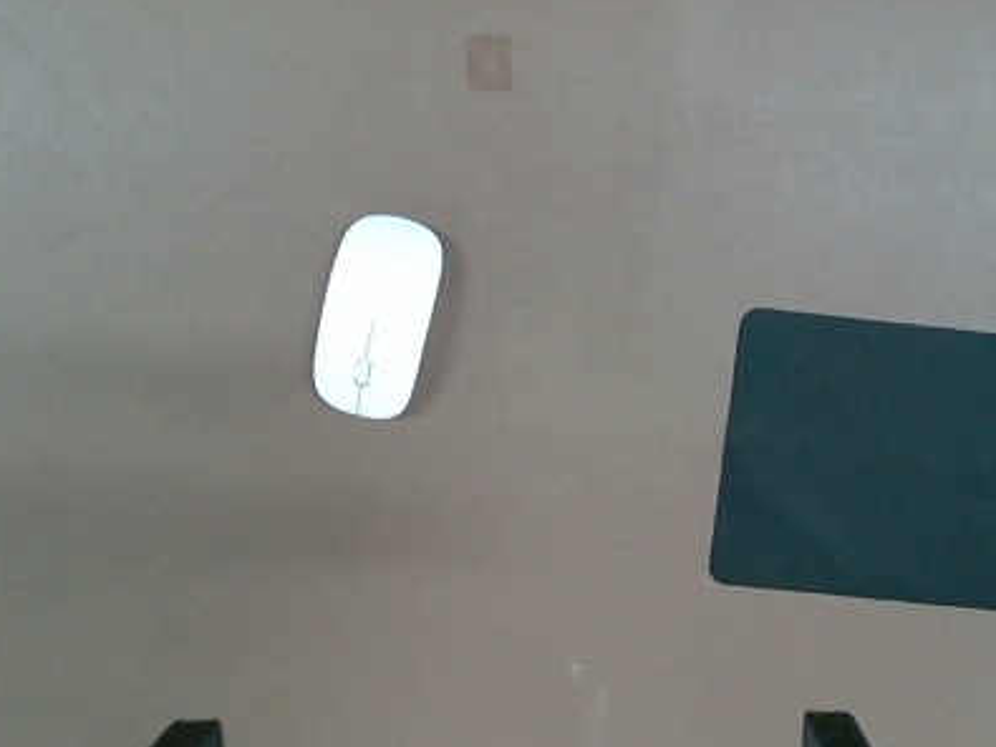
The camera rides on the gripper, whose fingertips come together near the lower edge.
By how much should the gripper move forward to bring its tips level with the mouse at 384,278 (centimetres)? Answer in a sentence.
The approach depth from the fingertips to the mouse at 384,278 is about 37.5 cm.
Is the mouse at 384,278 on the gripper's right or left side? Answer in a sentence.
In the photo, the mouse at 384,278 is found to the left of the gripper.
